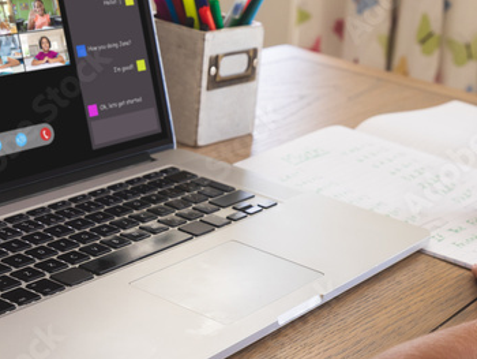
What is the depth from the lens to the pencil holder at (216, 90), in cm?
98.0
